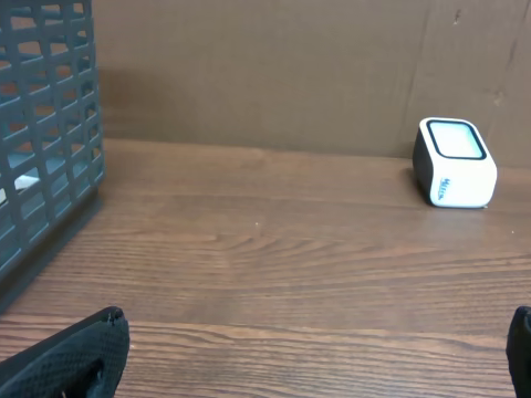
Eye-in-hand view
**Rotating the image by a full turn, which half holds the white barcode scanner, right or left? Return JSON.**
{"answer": "right"}

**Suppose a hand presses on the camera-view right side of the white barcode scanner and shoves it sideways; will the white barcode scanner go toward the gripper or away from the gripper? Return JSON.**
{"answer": "toward the gripper"}

